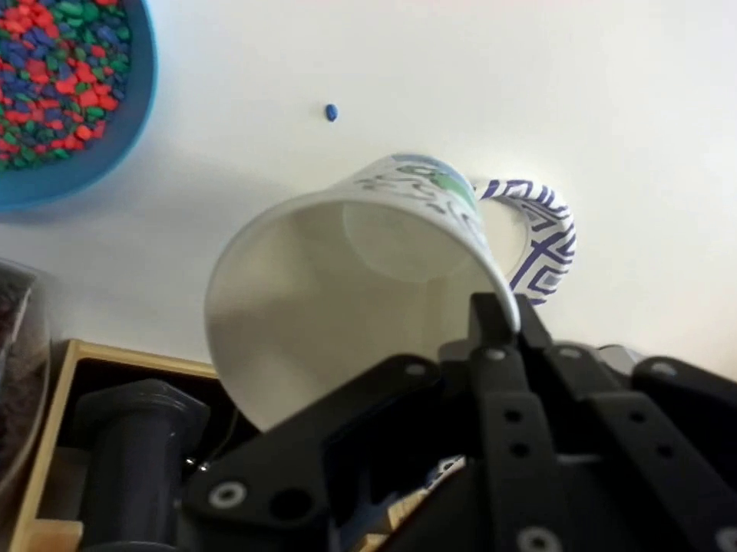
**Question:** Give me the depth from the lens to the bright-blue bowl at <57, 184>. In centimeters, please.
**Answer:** ~29.9 centimeters

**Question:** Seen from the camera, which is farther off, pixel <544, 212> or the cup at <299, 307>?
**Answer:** Pixel <544, 212>

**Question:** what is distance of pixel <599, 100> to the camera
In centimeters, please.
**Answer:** ~39.2 centimeters

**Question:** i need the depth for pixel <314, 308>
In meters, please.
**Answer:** ~0.197 meters

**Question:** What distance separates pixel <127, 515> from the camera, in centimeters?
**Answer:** ~36.9 centimeters

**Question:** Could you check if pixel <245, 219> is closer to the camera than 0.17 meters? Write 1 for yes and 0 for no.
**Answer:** 0

